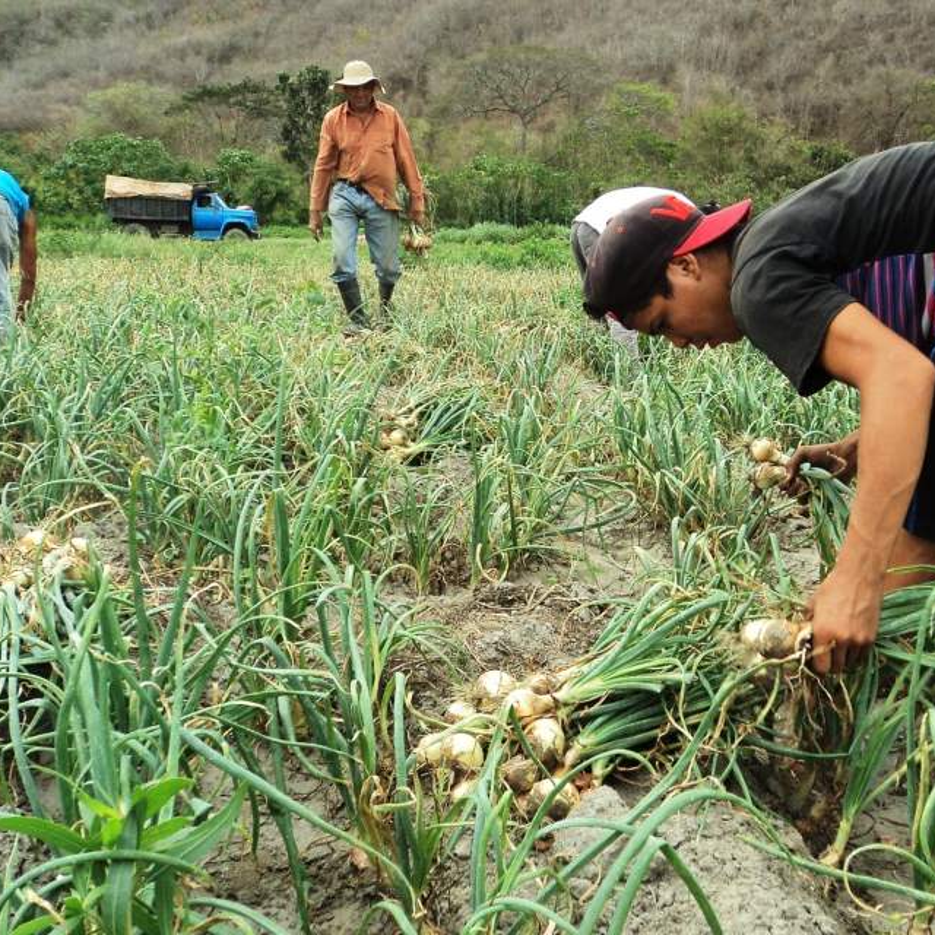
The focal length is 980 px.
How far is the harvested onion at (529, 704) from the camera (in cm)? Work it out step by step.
Opposite edges: (506, 704), (555, 704)
Actual size ≈ 8.2 cm
Size in pixels = 555 - 506 = 49 px
Distance = focal length * actual size / size in pixels = 980 * 8.2 / 49 = 164.0 cm
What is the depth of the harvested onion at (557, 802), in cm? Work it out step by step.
Opposite edges: (529, 797), (580, 797)
Actual size ≈ 8.1 cm
Size in pixels = 580 - 529 = 51 px
Distance = focal length * actual size / size in pixels = 980 * 8.1 / 51 = 155.6 cm
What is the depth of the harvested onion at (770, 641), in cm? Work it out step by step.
Opposite edges: (737, 637), (810, 637)
Actual size ≈ 10.7 cm
Size in pixels = 810 - 737 = 73 px
Distance = focal length * actual size / size in pixels = 980 * 10.7 / 73 = 143.6 cm
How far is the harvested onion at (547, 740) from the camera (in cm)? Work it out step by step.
Opposite edges: (537, 718), (556, 761)
Actual size ≈ 7.6 cm
Size in pixels = sqrt((556 - 537)^2 + (761 - 718)^2) = 47 px
Distance = focal length * actual size / size in pixels = 980 * 7.6 / 47 = 158.5 cm
